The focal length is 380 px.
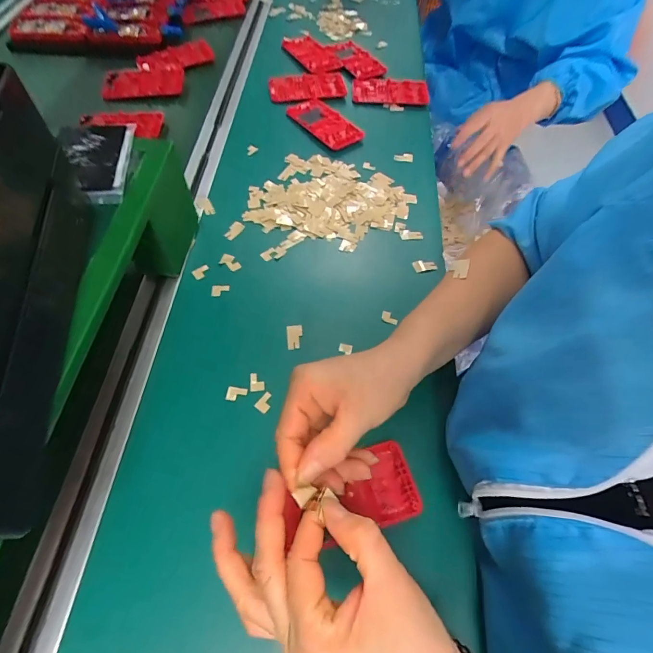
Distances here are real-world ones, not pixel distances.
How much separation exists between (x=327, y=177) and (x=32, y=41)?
58.8cm

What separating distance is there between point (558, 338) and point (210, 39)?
83.2 cm

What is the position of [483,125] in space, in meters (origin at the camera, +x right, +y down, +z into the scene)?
(0.249, -0.318, 0.596)

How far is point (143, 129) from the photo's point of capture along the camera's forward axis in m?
0.56

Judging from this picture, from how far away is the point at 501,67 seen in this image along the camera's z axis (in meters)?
0.78

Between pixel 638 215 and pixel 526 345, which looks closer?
pixel 638 215

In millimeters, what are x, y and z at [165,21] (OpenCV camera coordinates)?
(-296, -561, 695)

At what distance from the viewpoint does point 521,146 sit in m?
0.72

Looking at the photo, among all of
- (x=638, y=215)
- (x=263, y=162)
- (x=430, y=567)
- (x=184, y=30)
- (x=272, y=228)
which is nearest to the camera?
(x=638, y=215)

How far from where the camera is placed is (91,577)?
0.974 ft

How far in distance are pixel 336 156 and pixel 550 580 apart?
1.692 feet

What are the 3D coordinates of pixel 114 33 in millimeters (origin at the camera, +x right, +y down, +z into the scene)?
(-375, -518, 668)

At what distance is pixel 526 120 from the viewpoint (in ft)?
2.10

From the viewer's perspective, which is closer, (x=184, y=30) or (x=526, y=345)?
(x=526, y=345)

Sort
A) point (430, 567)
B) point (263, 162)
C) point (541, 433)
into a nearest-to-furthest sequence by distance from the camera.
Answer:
point (541, 433) → point (430, 567) → point (263, 162)

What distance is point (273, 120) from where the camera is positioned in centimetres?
57.3

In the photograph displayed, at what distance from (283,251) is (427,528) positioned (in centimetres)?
32.5

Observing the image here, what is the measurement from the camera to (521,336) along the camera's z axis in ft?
0.85

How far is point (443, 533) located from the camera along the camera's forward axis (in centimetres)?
33.3

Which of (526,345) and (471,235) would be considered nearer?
(526,345)

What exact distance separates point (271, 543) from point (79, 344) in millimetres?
191

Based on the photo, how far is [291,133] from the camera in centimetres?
56.4

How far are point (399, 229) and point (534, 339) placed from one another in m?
0.26
